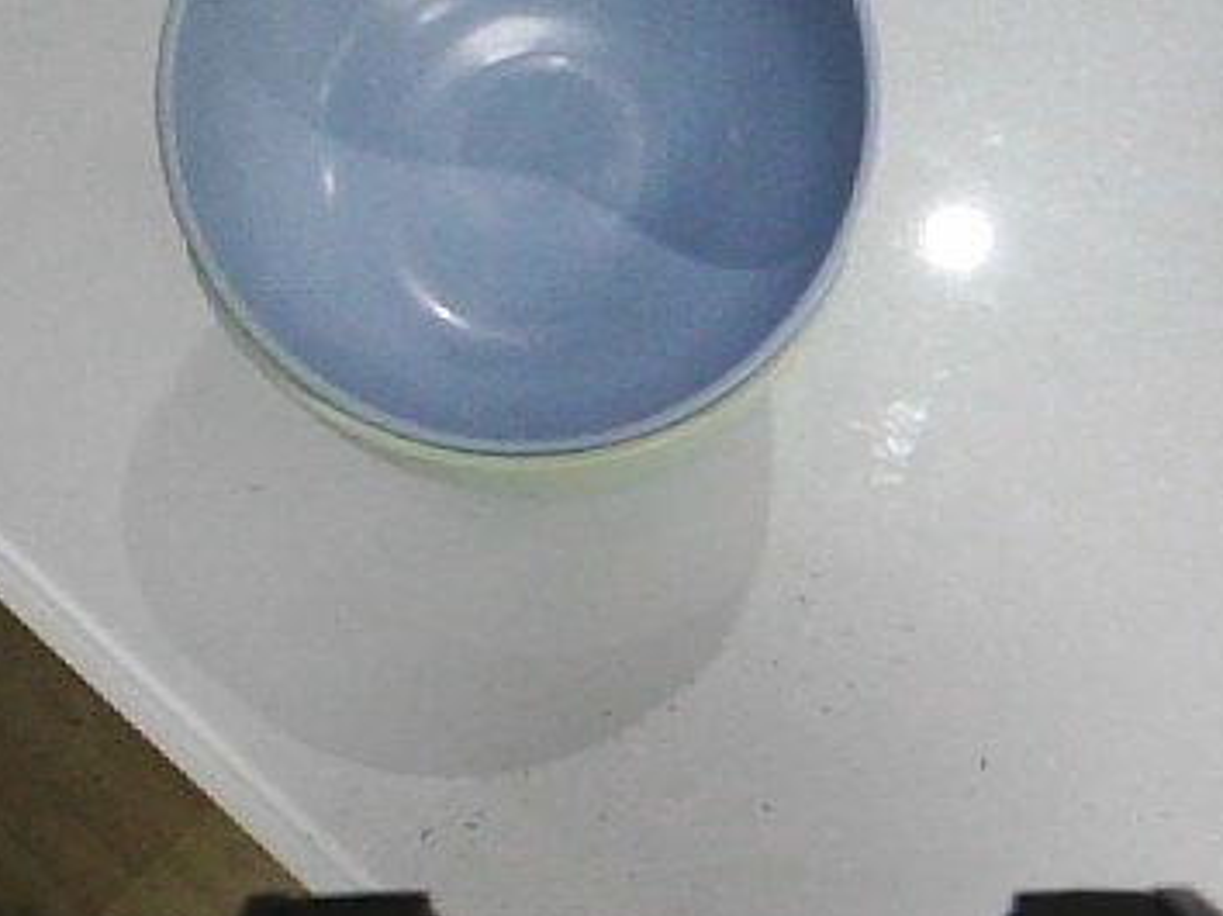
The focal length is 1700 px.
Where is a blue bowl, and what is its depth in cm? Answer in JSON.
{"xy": [513, 77], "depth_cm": 37.4}
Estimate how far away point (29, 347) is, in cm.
38.0
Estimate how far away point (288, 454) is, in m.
0.374
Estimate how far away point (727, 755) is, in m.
0.354
